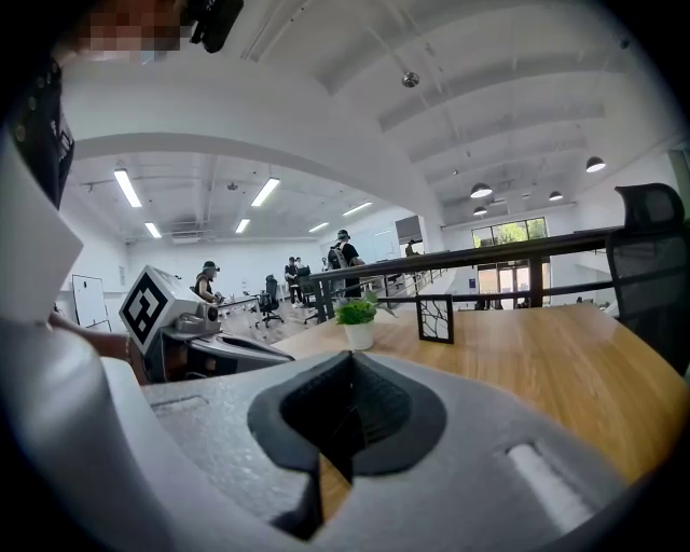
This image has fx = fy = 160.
<question>Figure out whether the point at (257,262) or the point at (405,195) is nearer the camera. Return JSON.</question>
<answer>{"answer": "point at (405,195)"}</answer>
<question>How far away from the viewer does the point at (478,149) sit in feet? Return JSON.</question>
<answer>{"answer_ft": 8.9}</answer>
<question>How do the point at (328,297) and the point at (304,275) compare, which is closer to the camera? Return JSON.</question>
<answer>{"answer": "point at (328,297)"}</answer>
